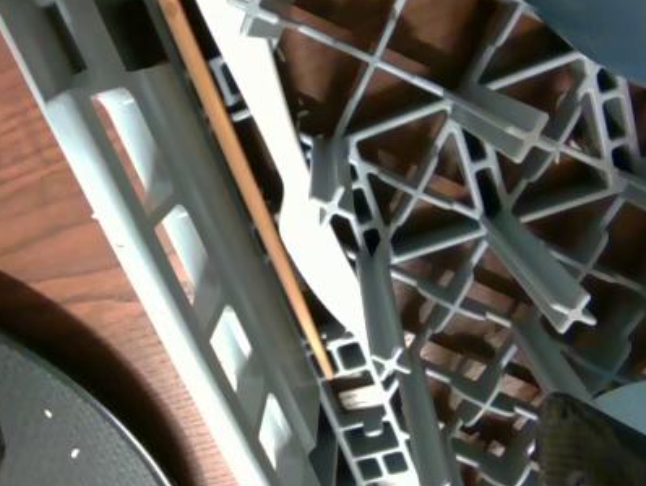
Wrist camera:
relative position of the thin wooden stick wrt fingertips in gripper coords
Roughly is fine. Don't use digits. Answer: Left by two centimetres, up by four centimetres and forward by fourteen centimetres.
